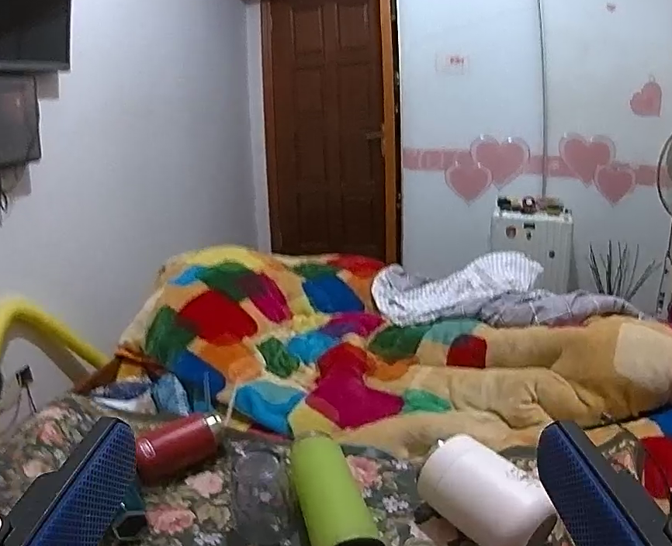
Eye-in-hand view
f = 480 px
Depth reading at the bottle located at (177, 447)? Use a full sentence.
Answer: The bottle located at (177, 447) sits 0.529 meters from the camera.
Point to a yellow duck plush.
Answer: There isn't a yellow duck plush in this view.
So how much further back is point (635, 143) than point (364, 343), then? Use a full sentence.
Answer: With point (364, 343) set to zero depth, point (635, 143) sits at 0.890 meters.
